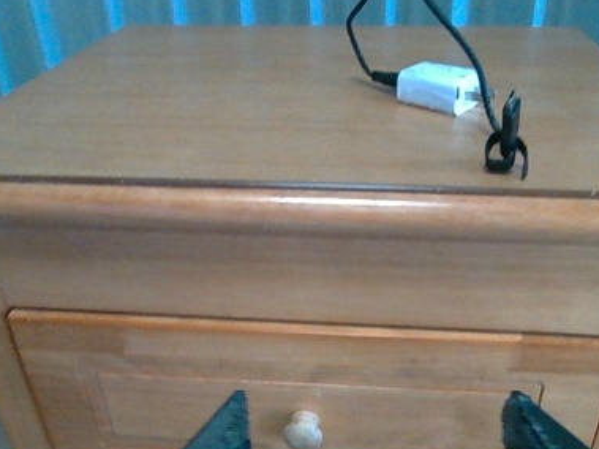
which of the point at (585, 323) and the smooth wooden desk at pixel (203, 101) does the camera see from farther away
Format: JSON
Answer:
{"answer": "smooth wooden desk at pixel (203, 101)"}
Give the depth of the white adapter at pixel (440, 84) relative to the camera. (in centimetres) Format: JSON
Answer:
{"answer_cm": 41.9}
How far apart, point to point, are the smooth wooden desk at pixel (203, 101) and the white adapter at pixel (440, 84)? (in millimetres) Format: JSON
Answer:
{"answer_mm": 166}
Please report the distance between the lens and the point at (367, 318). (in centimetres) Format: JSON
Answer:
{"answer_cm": 36.6}
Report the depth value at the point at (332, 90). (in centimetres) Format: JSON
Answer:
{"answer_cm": 47.5}
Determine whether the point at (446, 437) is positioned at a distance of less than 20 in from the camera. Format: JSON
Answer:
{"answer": true}
